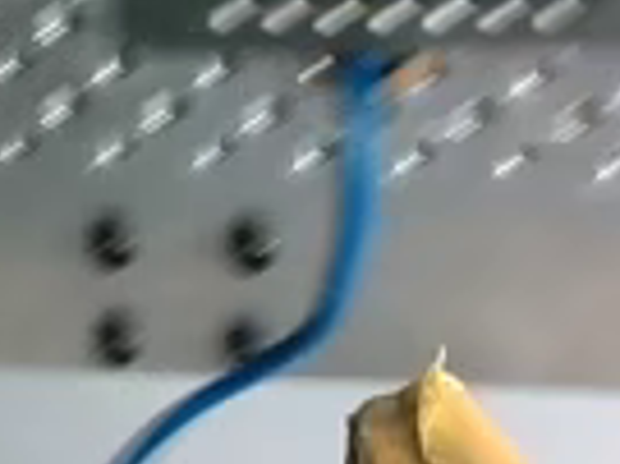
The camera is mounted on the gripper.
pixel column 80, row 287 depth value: 302 mm
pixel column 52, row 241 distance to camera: 294 mm
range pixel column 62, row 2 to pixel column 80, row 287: 73 mm
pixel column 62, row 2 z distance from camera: 255 mm
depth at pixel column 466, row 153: 286 mm
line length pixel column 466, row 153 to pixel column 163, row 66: 64 mm
